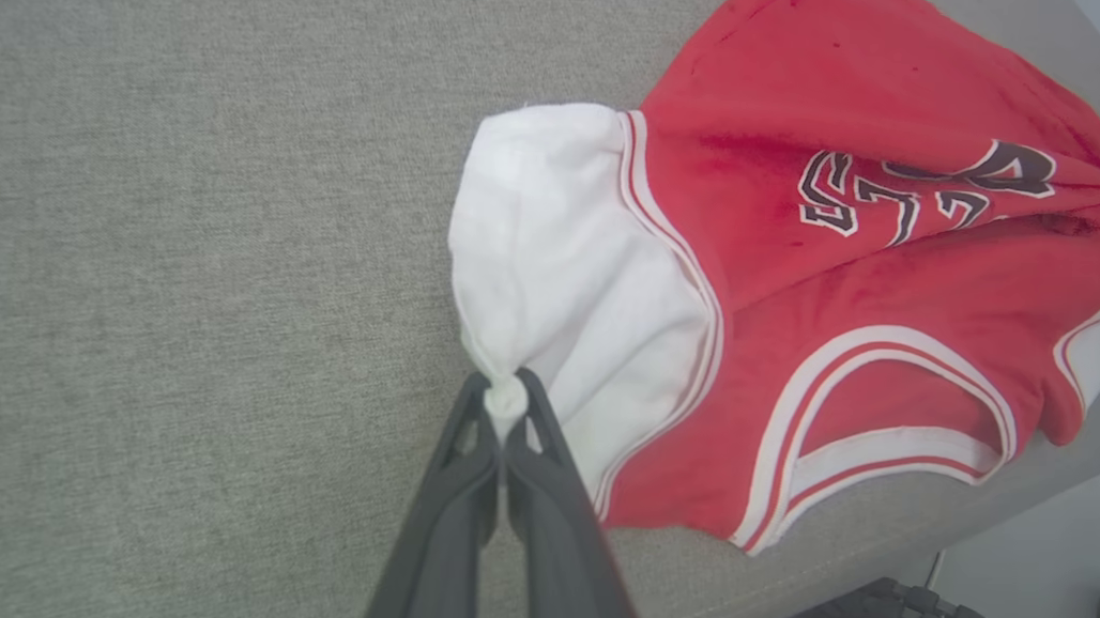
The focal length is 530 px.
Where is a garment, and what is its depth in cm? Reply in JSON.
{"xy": [812, 266], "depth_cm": 20.8}
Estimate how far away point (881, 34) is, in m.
0.29
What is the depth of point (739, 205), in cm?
22.0
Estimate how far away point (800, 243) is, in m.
0.21
